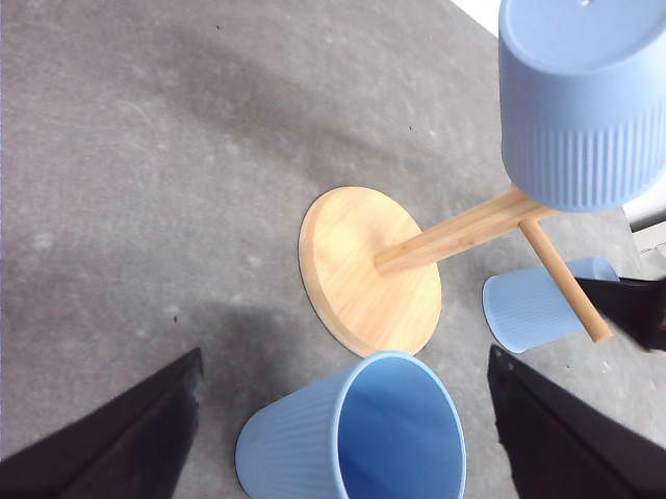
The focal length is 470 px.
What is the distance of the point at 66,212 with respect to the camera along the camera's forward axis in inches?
10.27

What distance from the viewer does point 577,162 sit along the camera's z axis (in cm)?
20.9

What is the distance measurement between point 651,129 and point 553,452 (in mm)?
157

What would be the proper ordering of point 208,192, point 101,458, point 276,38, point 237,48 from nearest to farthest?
point 101,458
point 208,192
point 237,48
point 276,38

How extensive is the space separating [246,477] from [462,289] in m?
0.291

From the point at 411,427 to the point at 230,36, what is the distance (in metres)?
0.330

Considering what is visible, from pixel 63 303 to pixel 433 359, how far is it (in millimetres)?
286

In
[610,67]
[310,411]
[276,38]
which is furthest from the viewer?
[276,38]

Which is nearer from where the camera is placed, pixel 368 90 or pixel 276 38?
pixel 276 38

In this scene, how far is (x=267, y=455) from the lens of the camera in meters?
0.237

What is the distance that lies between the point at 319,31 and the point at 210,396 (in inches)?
14.44

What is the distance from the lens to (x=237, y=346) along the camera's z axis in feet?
0.977

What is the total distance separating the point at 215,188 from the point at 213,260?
54mm

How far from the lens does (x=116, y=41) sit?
320 mm

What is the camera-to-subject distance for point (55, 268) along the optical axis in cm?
24.8

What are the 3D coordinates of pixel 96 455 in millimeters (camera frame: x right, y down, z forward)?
(-40, 34, 77)

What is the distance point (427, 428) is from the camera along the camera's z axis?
9.83 inches

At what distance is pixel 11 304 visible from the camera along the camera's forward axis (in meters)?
0.230

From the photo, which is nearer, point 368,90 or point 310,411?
point 310,411

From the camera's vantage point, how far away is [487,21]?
0.771m

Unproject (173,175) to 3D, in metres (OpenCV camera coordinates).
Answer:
(-0.114, -0.048, 0.312)

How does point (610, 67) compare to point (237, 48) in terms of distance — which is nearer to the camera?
point (610, 67)

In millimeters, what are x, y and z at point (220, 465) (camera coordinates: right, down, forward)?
(-71, 121, 266)
